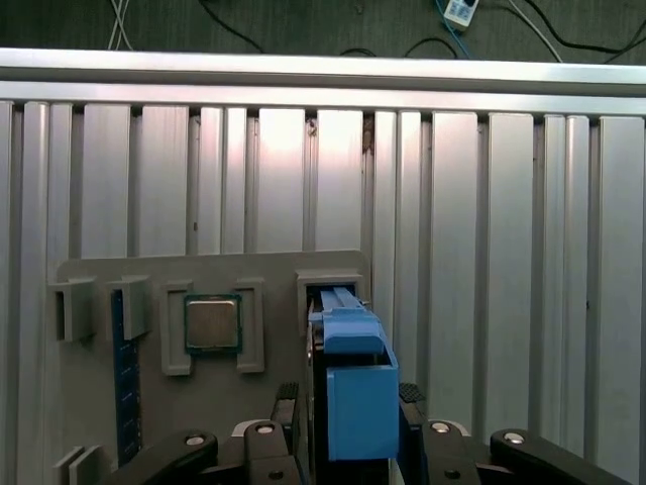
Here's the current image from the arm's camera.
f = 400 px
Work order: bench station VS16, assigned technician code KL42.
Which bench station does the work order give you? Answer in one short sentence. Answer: The bench station is VS16.
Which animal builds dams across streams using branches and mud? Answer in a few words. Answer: The beaver
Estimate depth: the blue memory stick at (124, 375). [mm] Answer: 244 millimetres.
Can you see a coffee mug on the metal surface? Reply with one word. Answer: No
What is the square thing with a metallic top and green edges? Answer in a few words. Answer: A computer processor chip
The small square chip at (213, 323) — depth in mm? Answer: 251 millimetres.
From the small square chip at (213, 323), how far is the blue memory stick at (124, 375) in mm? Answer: 62 millimetres.
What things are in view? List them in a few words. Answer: Grey holder, processor chip, blue parts, metal table, cables, gripper
